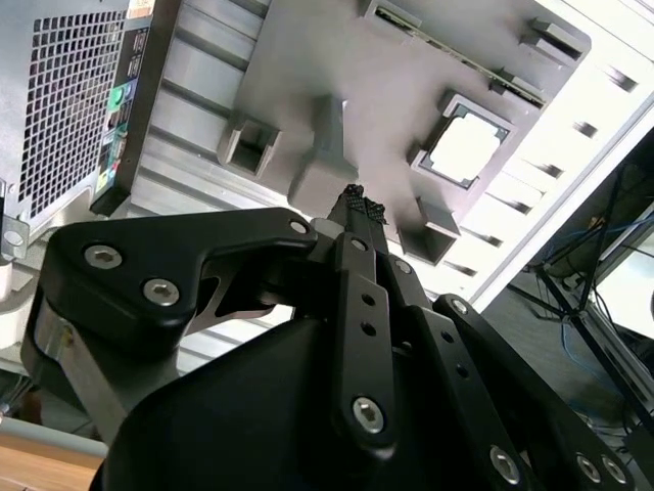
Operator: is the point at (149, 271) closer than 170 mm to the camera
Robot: yes
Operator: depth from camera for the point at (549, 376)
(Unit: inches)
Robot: approximately 67.2 in
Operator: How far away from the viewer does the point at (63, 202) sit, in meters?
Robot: approximately 0.257 m
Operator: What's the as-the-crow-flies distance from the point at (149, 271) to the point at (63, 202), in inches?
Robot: approximately 8.9 in
